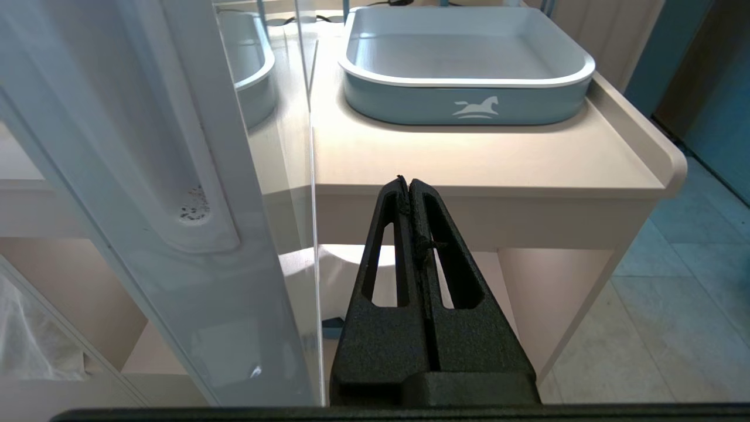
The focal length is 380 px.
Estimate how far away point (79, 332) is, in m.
0.659
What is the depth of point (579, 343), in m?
1.239
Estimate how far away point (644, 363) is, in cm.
120.8
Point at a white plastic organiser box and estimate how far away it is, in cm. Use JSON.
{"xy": [446, 65], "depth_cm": 63.8}
